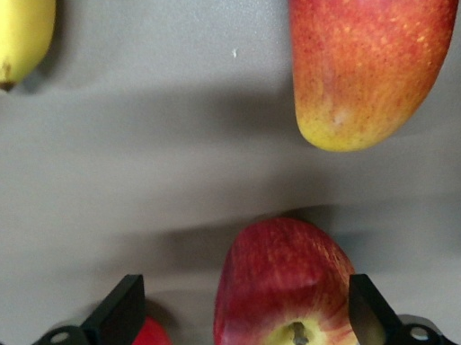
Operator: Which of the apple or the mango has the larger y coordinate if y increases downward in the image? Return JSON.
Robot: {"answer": "the apple"}
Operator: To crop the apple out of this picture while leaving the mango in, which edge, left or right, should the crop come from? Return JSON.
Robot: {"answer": "left"}
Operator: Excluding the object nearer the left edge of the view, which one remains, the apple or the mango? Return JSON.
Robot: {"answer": "the mango"}
